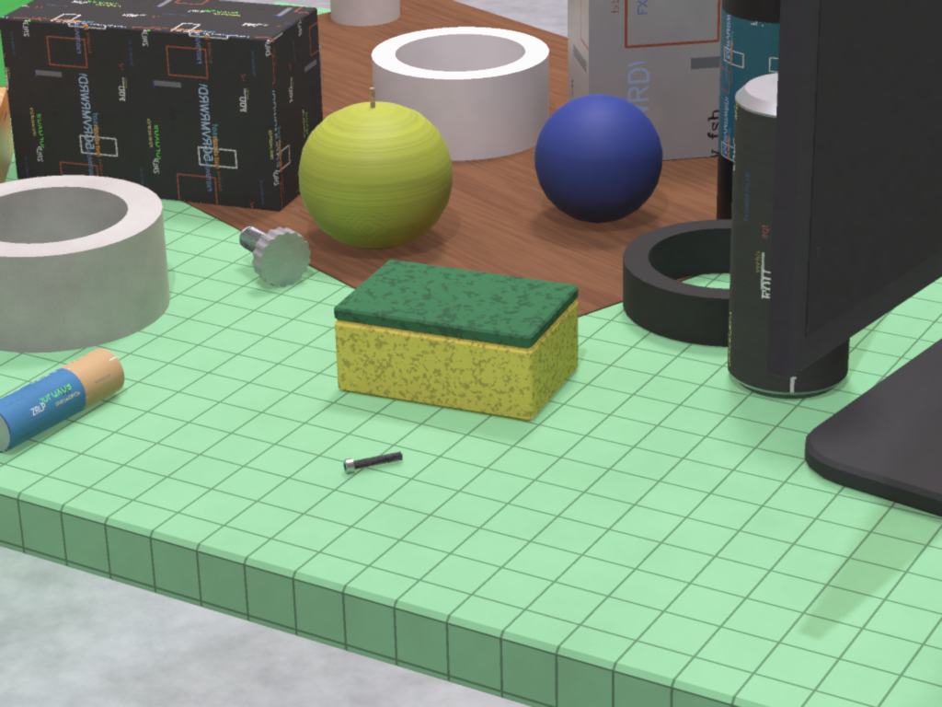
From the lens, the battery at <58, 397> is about 0.941m away.
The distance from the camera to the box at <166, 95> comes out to 1.173m.
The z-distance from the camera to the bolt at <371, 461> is 0.905m.
